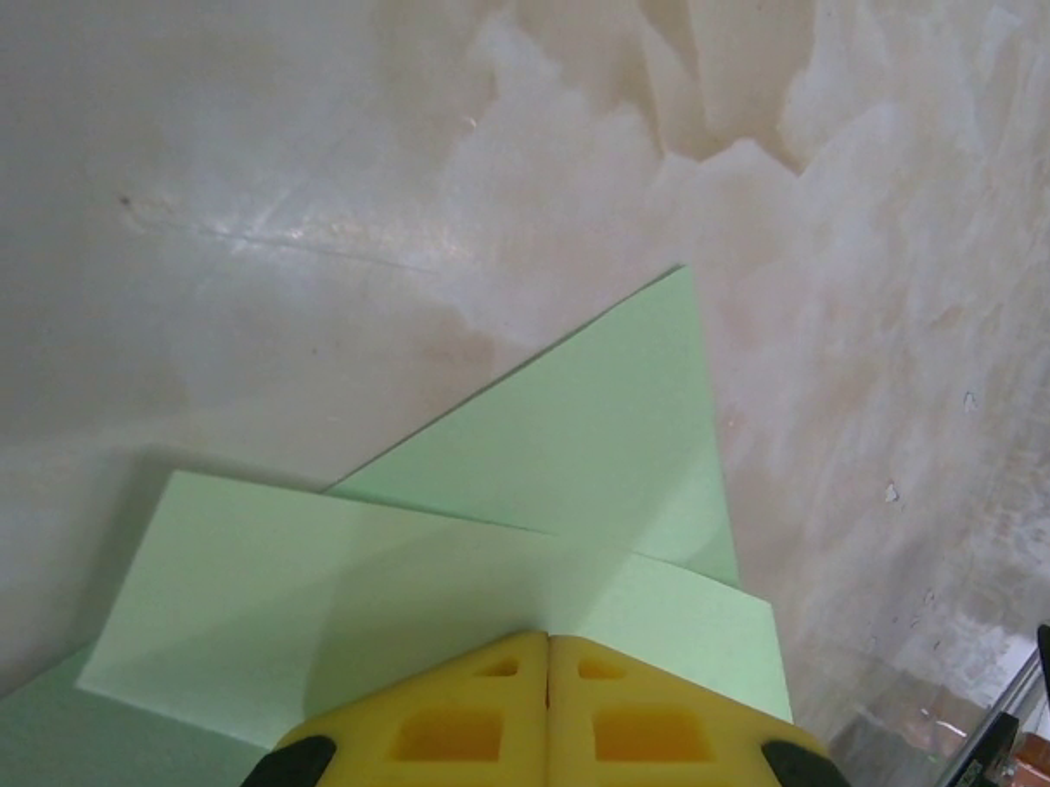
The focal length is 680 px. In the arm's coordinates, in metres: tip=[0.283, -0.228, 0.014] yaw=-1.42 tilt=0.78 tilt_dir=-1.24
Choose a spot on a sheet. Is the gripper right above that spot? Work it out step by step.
Sheet: at (519, 521)
Going straight down, the gripper lands at: (539, 663)
Gap right in the image ≈ -0.003 m
Gap up in the image ≈ 0.024 m
Image right, in the arm's axes = (cos(yaw), sin(yaw)) = (cos(-1.42), sin(-1.42)) = (0.150, -0.989)
Image up, in the arm's axes = (-sin(yaw), cos(yaw)) = (0.989, 0.150)
Move = gap right × image right + gap up × image up = -0.003 × (0.150, -0.989) + 0.024 × (0.989, 0.150) = (0.023, 0.007) m
Target = tip + move = (0.283, -0.228) + (0.023, 0.007) = (0.306, -0.221) m
Length of the move = √(0.023² + 0.007²) = 0.024 m
Lined up (within 0.02 m)? 0.024 ≥ 0.02, so no
